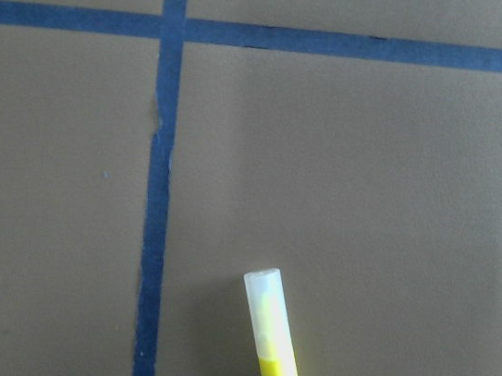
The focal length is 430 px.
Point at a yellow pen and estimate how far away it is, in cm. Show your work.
Position in the image: (263, 283)
Edge pixels: (258, 356), (292, 351)
Apparent size = sqrt((292 - 258)^2 + (356 - 351)^2) = 34 px
Physical size ≈ 1.5 cm
Distance = focal length * physical size / apparent size = 430 * 1.5 / 34 = 19.0 cm
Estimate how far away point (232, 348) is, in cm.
19.1
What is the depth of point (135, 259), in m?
0.188
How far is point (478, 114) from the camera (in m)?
0.189
